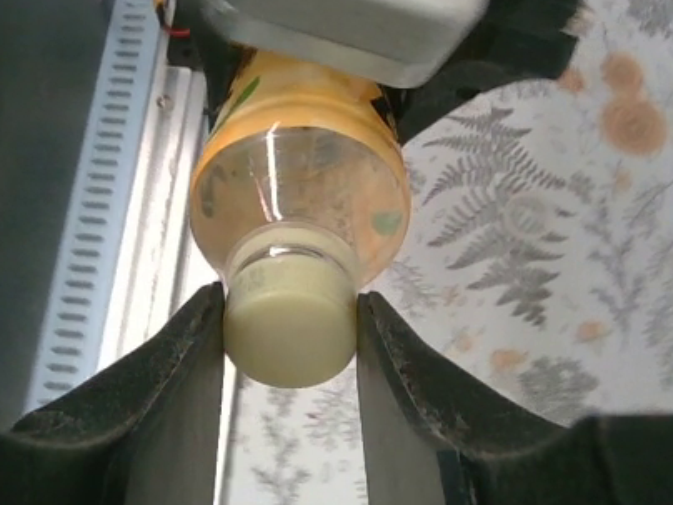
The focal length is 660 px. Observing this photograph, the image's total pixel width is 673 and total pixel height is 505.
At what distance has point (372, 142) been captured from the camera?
169 millimetres

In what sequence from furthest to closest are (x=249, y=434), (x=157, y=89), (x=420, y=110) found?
1. (x=157, y=89)
2. (x=249, y=434)
3. (x=420, y=110)

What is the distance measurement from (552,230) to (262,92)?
31.9 centimetres

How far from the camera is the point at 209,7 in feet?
0.35

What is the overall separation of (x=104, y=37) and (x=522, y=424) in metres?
0.48

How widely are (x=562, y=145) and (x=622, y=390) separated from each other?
16.8cm

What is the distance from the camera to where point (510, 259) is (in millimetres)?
443

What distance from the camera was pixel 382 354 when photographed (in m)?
0.11

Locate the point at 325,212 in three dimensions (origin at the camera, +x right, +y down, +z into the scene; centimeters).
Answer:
(-0.3, -1.0, 16.5)

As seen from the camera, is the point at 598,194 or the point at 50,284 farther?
the point at 598,194

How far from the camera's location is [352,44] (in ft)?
0.35

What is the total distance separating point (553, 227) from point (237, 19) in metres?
0.38

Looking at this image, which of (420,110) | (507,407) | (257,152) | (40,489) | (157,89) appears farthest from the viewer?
(157,89)

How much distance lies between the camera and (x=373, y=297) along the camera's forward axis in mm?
138

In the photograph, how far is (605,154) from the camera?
0.47m

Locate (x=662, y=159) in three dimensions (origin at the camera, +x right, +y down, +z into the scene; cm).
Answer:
(22.7, -6.6, 46.5)

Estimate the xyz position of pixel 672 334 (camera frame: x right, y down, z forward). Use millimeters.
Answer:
(215, 52, 433)

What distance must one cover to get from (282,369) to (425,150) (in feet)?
1.11

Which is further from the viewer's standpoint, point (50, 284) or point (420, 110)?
point (50, 284)

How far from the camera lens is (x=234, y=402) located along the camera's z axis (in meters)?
0.41

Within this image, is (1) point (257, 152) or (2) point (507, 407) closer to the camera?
(2) point (507, 407)

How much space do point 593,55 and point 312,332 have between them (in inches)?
16.83

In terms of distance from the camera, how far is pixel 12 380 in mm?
411
